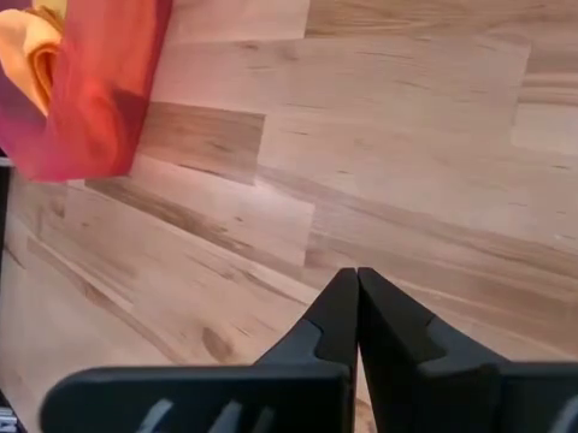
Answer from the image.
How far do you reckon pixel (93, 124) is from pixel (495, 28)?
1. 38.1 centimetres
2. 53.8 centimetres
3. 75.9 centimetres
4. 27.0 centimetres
4. 27.0 centimetres
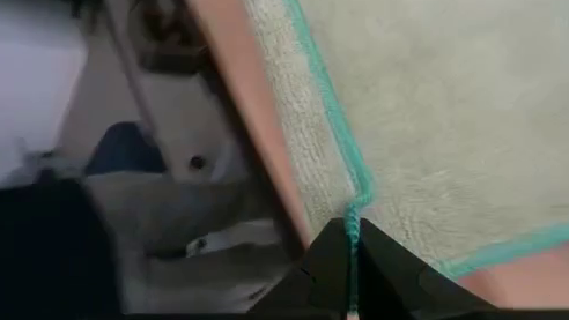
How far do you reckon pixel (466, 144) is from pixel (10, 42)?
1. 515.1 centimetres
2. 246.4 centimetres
2. 246.4 centimetres
